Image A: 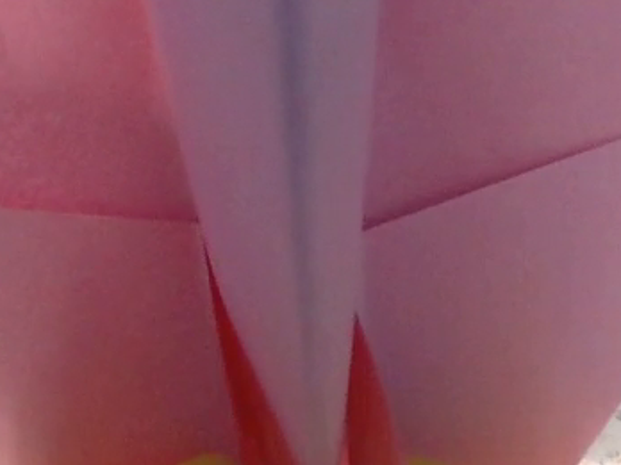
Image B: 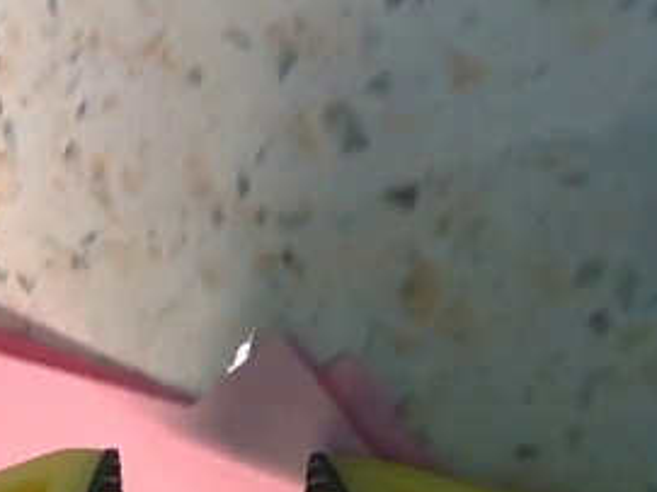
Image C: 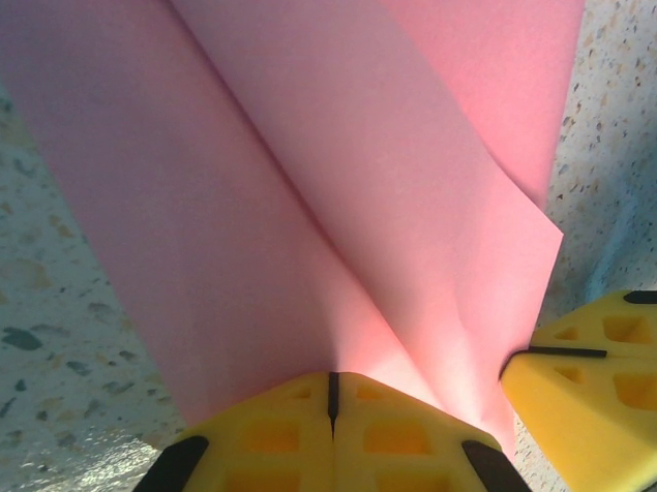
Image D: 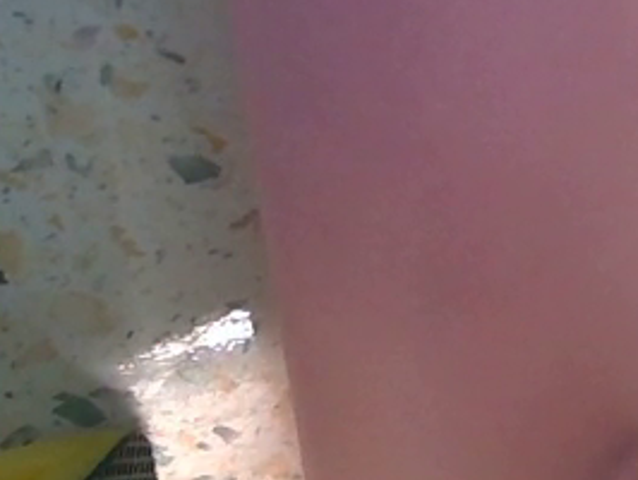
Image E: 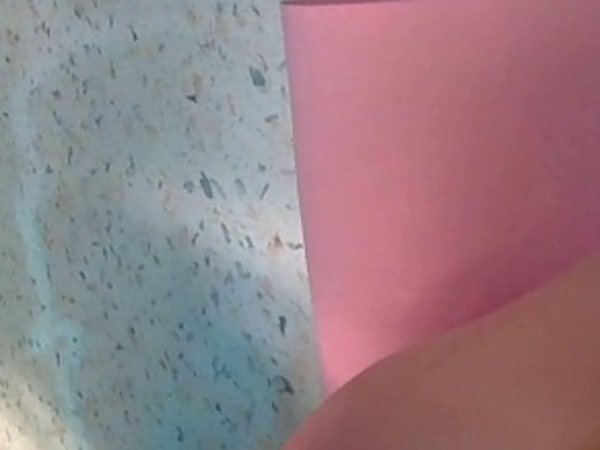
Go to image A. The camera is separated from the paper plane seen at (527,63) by 8.3cm.
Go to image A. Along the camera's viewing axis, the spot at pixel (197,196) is 8.4cm out.
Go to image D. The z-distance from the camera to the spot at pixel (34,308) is 8.5cm.
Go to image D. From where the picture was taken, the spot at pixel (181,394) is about 9.3cm away.
